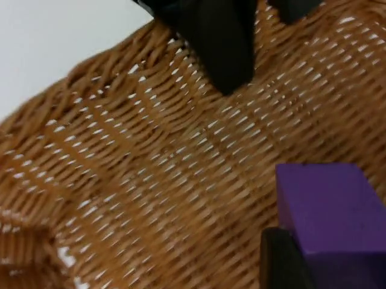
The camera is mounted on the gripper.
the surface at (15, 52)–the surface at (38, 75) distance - 4 cm.
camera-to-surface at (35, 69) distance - 39 cm.
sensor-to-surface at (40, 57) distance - 40 cm.
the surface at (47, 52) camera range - 39 cm.
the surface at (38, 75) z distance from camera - 39 cm.
